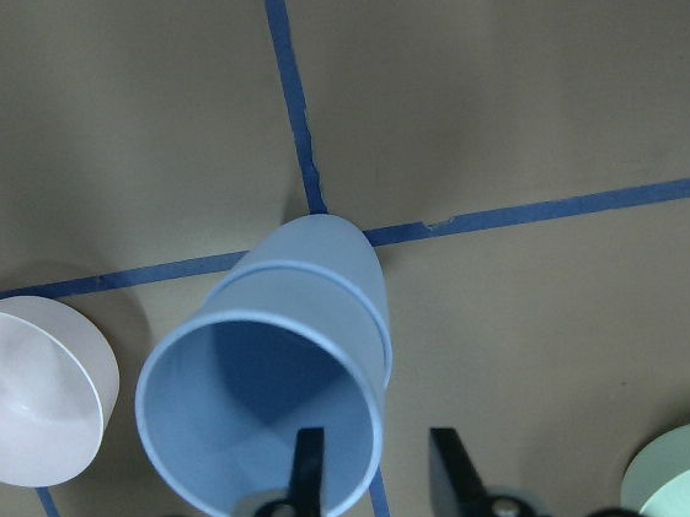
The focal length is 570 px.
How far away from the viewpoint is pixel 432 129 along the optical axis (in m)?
0.288

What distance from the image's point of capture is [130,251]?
32.9 cm

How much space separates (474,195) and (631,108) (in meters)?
0.083

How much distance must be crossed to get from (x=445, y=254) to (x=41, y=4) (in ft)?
0.805

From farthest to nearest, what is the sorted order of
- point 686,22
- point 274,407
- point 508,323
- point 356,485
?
point 508,323
point 686,22
point 274,407
point 356,485

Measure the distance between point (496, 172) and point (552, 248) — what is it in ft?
0.169

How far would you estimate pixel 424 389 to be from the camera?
341mm

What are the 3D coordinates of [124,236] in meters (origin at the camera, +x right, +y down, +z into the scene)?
(-0.126, -0.013, 0.326)

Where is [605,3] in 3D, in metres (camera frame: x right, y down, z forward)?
(0.118, -0.116, 0.261)

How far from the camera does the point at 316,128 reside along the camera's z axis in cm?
29.4

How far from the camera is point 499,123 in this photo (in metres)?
0.284

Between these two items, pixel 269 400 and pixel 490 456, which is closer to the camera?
pixel 269 400

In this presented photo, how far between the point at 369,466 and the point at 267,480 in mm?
42

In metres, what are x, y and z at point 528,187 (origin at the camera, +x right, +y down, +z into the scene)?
(0.093, -0.036, 0.293)

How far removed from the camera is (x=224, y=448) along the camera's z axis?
7.93 inches

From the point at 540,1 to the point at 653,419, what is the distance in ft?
0.784

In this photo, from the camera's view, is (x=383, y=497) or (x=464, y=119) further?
(x=383, y=497)

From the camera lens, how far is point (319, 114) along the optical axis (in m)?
0.291

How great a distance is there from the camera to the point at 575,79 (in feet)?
0.896

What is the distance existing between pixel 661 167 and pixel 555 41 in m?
0.082

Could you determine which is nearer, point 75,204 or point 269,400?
point 269,400

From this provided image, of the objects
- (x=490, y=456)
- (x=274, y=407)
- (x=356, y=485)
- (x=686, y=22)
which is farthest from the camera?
(x=490, y=456)

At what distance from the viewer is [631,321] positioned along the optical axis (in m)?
0.313
